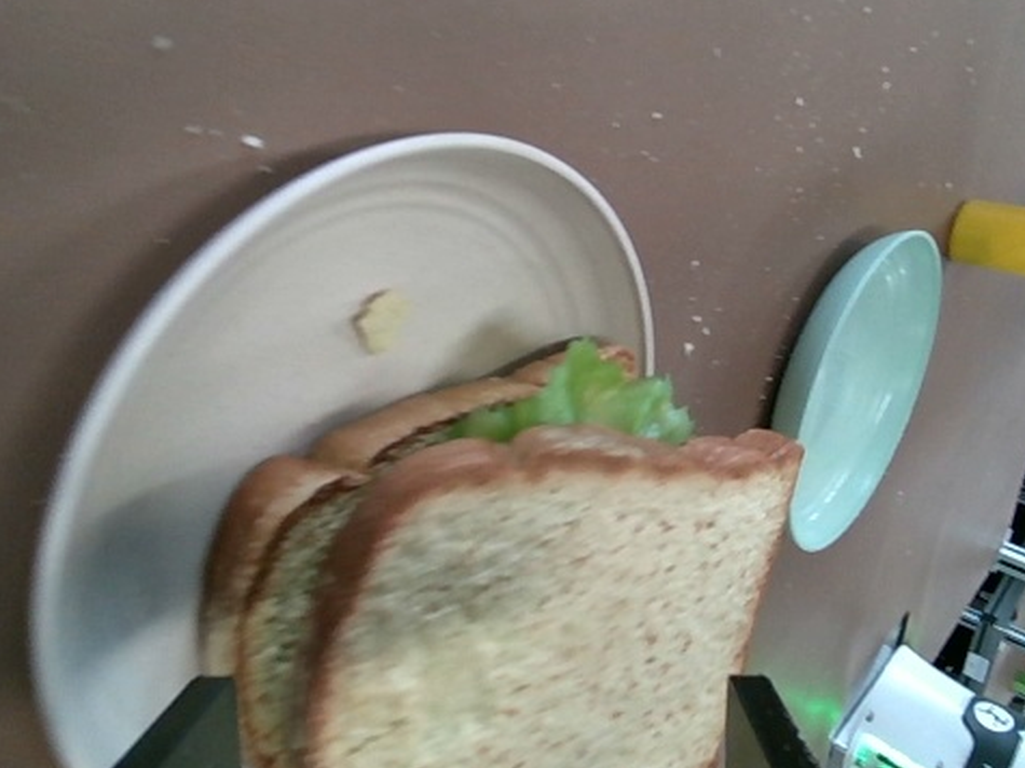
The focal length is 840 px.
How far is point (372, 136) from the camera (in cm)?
20.8
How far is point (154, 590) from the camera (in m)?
0.187
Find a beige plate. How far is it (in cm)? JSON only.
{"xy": [510, 255], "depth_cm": 25.0}
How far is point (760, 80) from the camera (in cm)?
34.4
